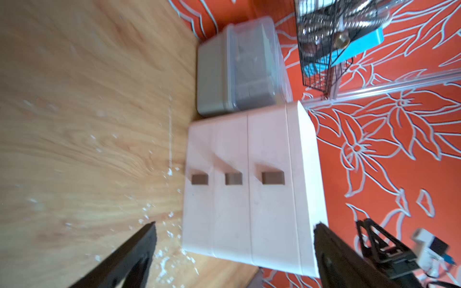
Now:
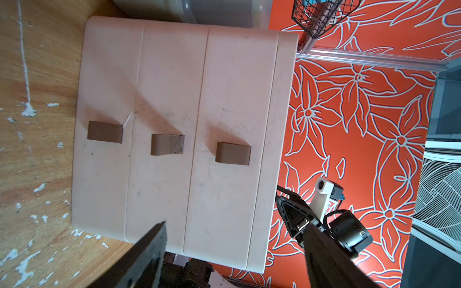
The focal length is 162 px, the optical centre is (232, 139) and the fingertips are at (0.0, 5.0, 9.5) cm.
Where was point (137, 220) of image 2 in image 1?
[219, 235]
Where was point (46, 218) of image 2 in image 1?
[172, 235]
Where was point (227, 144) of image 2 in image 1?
[268, 172]
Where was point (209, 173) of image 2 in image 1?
[260, 194]
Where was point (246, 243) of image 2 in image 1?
[295, 245]
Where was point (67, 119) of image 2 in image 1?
[182, 176]
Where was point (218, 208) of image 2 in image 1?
[270, 219]
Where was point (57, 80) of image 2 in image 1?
[178, 156]
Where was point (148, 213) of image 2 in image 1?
[226, 229]
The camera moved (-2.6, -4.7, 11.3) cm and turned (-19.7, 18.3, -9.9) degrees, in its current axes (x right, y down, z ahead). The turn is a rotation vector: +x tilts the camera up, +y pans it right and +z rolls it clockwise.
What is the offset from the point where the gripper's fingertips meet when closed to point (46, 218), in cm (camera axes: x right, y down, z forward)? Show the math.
Match in image 1: (172, 235)
Lens distortion: small
With the camera's turn undone = (172, 235) rotated by (19.7, -18.3, 9.9) degrees = (103, 165)
Shift in x = 103 − 46 = 57 px
Pixels from centre = 103 − 232 = -129 px
Depth = (focal length × move right − pixels from centre × move ahead) / shift = (162 × (-2.6) − (-129) × 11.3) / 57 = (-421.2 − (-1457.7)) / 57 = 1036.5 / 57 = 18.2 cm
Right of the camera ≈ -21.1 cm
Down from the camera ≈ 8.4 cm
Offset = (right, down, depth) − fingertips = (-21.1, 8.4, 18.2) − (0.0, 5.0, 9.5) = (-21.1, 3.4, 8.7) cm
Between the fingers? no
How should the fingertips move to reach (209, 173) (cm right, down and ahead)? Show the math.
Match in image 1: (260, 194)
Lens distortion: small, but non-square pixels can throw off triangulation
Depth by eye ≈ 17.8 cm
Right of the camera ≈ -2.5 cm
Down from the camera ≈ 3.5 cm
Offset = (right, down, depth) − fingertips = (-2.5, 3.5, 17.8) − (0.0, 5.0, 9.5) = (-2.5, -1.5, 8.3) cm
Between the fingers? no
